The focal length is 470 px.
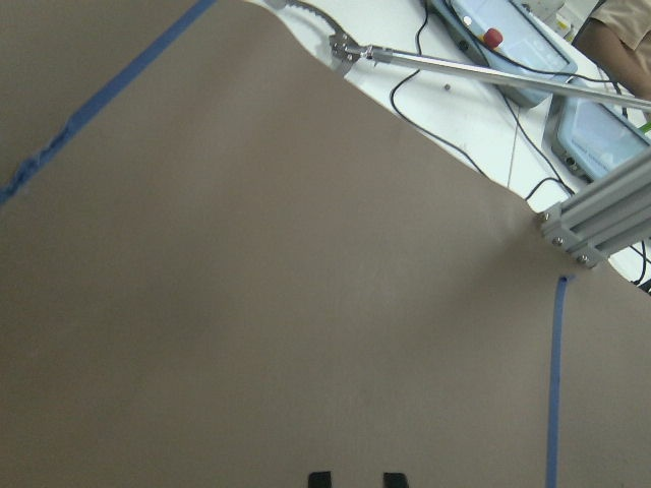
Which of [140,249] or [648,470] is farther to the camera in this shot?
[648,470]

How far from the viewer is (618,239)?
1.446ft

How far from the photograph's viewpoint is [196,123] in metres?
0.375

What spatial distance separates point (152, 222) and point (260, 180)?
0.095 m

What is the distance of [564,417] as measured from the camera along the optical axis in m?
0.397

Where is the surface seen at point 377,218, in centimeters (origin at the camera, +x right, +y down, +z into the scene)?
(4.5, -2.5, 41.4)

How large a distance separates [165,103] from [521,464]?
388 millimetres

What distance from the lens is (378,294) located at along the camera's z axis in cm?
37.3

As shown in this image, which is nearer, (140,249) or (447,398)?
(140,249)

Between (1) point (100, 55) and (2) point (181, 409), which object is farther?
(1) point (100, 55)

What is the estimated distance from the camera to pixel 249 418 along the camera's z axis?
281mm

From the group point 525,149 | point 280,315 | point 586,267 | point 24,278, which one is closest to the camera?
point 24,278

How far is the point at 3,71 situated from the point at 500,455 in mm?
445

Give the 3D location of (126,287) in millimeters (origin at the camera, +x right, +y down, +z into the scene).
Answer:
(-121, 25, 287)

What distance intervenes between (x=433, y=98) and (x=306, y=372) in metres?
0.507

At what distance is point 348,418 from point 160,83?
0.292 m

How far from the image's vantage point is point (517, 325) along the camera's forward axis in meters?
0.426

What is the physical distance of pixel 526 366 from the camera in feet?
1.332

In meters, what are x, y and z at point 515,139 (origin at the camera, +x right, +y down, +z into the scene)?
(0.293, -0.166, 0.733)

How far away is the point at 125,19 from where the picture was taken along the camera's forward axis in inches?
15.56

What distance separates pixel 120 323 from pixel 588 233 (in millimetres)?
417

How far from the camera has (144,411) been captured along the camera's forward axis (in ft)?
0.846

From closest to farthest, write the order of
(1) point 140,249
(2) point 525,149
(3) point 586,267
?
(1) point 140,249 → (3) point 586,267 → (2) point 525,149
